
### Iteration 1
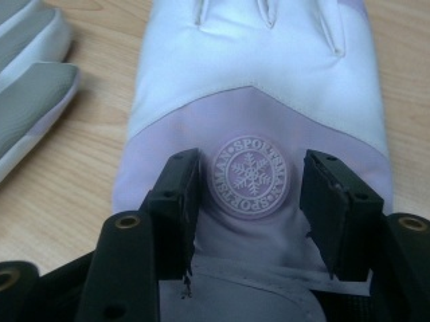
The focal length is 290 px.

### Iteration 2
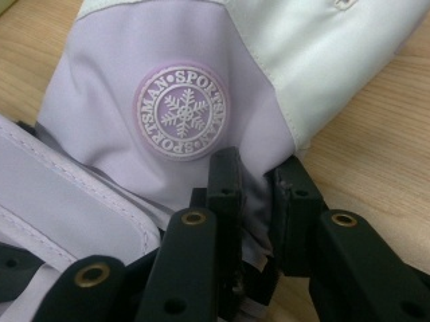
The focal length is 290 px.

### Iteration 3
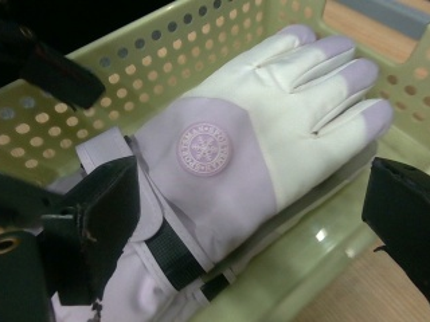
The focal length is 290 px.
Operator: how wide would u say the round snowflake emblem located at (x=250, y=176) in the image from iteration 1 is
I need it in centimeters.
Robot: 2.5 cm
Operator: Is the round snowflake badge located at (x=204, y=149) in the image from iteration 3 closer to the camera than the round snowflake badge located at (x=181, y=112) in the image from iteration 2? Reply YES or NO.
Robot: NO
